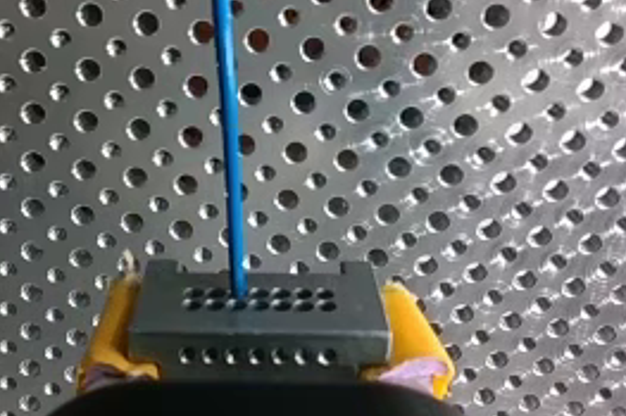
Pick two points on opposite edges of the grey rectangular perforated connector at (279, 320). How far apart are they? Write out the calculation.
Real size: about 4.0 cm
Edge pixels: (134, 320), (384, 320)
Size in pixels = 384 - 134 = 250 px
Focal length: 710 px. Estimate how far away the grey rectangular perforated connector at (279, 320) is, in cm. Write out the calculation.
Distance = focal length * real size / size in pixels = 710 * 4.0 / 250 = 11.4 cm
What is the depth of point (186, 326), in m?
0.114
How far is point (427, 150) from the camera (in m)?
0.271
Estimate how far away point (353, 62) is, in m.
0.257
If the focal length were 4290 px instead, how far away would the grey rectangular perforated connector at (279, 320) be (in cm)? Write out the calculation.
Distance = focal length * real size / size in pixels = 4290 * 4.0 / 250 = 68.6 cm
